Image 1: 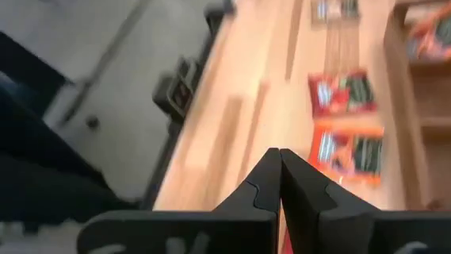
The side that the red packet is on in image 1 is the right.
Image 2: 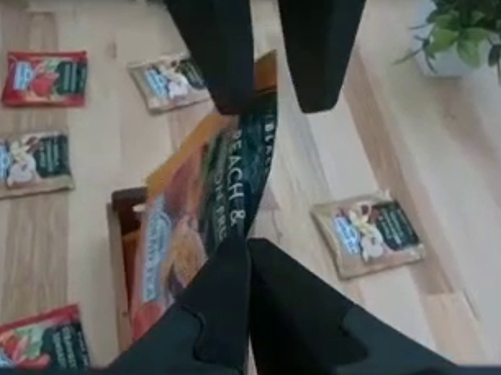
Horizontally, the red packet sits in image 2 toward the left.
